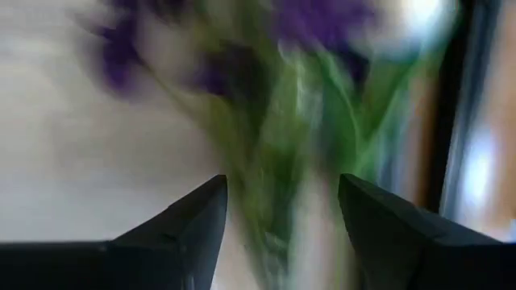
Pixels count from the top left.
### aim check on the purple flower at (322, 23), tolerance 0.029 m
no

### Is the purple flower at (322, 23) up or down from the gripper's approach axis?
up

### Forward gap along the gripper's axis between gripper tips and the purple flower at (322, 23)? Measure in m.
around 0.03 m

